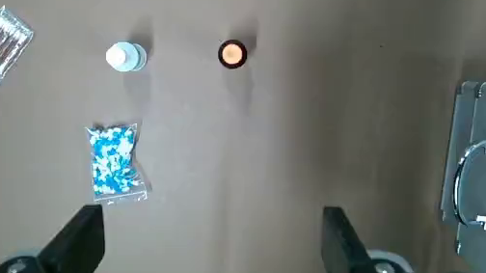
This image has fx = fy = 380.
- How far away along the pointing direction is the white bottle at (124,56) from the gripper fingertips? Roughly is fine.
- 400 millimetres
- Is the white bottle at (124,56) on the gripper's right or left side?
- left
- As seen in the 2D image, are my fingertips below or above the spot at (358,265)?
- above
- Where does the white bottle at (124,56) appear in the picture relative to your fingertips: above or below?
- above
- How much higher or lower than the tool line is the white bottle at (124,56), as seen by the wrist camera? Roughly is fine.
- 51 millimetres up
